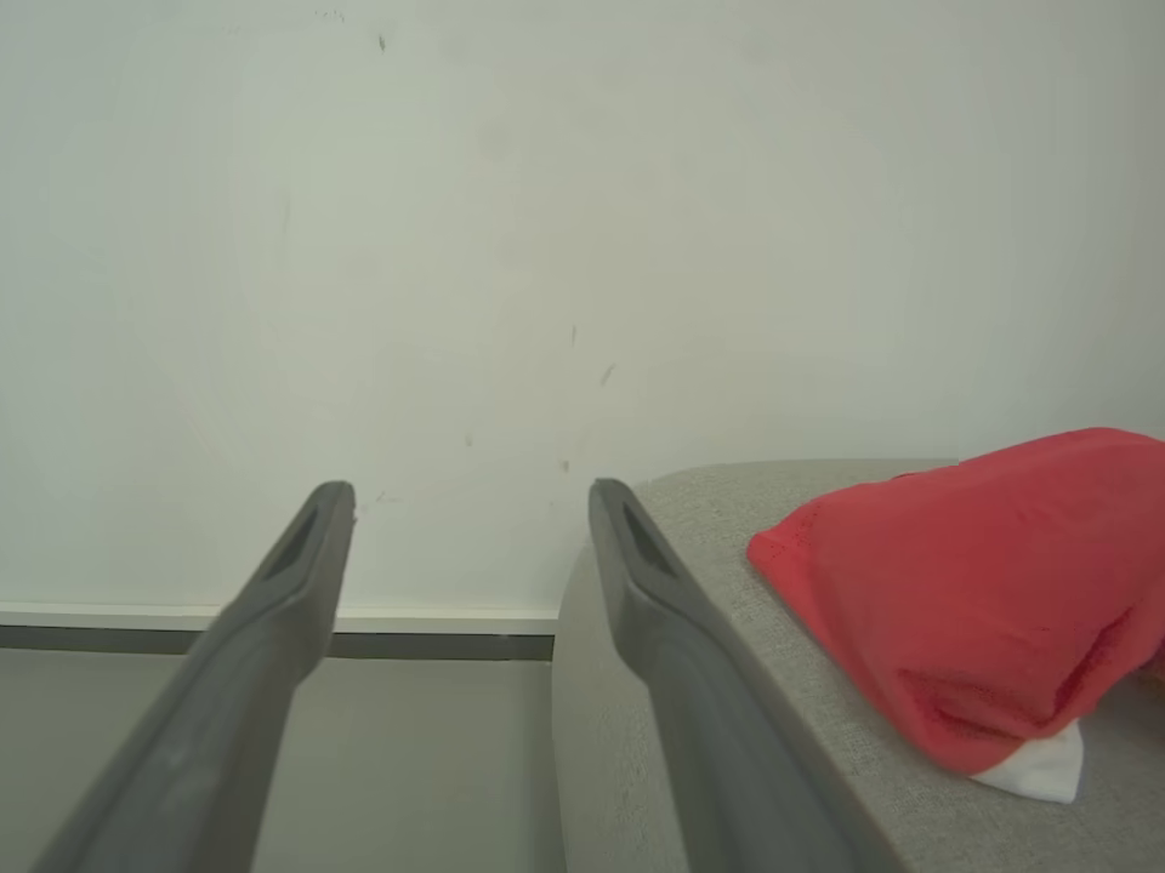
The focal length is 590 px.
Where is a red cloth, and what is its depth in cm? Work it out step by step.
Pixel: (981, 580)
Endpoints: (853, 681), (1144, 437)
Span in the image = √((1144 − 853)² + (681 − 437)²) = 380 px
Physical span ≈ 12.5 cm
Distance from the camera = focal length × physical span / span in the image = 590 × 12.5 / 380 = 19.4 cm
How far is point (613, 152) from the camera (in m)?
0.428
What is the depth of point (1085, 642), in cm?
16.9
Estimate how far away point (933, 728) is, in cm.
19.3
